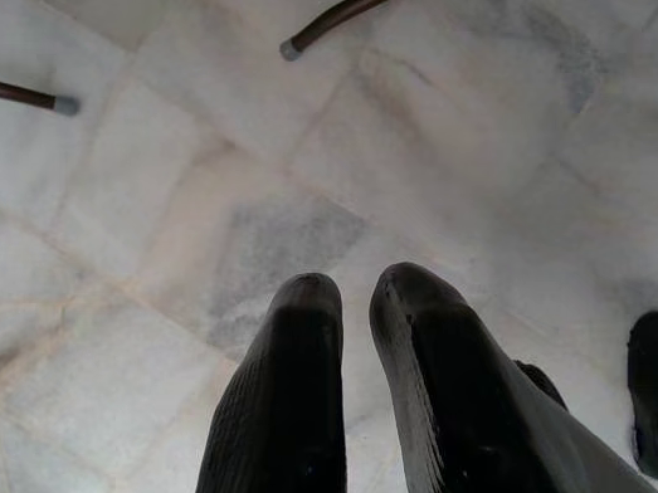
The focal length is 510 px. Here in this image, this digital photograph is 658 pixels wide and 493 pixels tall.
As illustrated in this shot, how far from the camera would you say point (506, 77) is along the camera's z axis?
2.244 ft

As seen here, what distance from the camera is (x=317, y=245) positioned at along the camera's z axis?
0.687 m

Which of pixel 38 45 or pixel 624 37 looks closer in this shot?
pixel 624 37

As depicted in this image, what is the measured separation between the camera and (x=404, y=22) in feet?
2.310

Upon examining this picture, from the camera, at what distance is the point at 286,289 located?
0.093 metres

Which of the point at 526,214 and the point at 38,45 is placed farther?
the point at 38,45

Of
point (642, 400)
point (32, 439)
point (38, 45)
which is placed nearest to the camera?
point (642, 400)

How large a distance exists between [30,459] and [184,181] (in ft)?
1.473

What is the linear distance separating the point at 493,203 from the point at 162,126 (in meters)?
0.471

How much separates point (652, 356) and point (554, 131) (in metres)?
0.303

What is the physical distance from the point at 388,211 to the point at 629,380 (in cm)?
36.3

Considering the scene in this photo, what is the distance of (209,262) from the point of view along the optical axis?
27.57 inches

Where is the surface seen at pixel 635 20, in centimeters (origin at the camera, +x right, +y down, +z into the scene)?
(40.1, -29.5, 67.5)

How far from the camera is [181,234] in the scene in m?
0.708

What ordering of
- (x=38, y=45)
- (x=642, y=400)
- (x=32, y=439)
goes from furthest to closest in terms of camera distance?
(x=38, y=45) → (x=32, y=439) → (x=642, y=400)

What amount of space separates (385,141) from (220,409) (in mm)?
648

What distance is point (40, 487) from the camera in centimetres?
70.1

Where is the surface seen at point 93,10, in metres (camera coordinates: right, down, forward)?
(-0.367, -0.368, 0.792)

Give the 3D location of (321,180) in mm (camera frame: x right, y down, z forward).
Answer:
(-10, -89, 695)

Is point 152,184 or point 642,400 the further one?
point 152,184

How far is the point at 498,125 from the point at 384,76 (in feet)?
0.546

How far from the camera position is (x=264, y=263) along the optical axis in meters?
0.692

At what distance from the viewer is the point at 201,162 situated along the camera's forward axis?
0.715m
